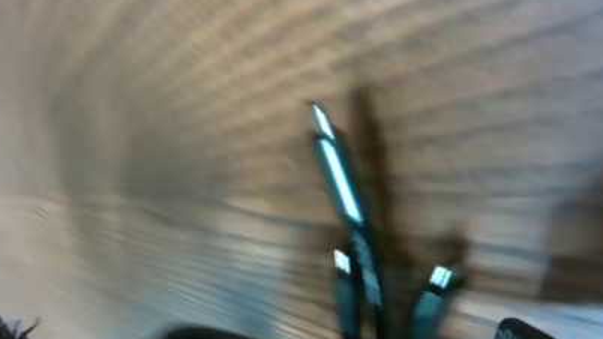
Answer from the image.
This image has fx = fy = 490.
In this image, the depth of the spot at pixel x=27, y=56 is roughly 0.264 m.
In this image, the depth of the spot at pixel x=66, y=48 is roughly 0.225 m.
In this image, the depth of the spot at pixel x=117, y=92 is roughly 0.206 m.
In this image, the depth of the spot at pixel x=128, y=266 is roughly 0.279 m.
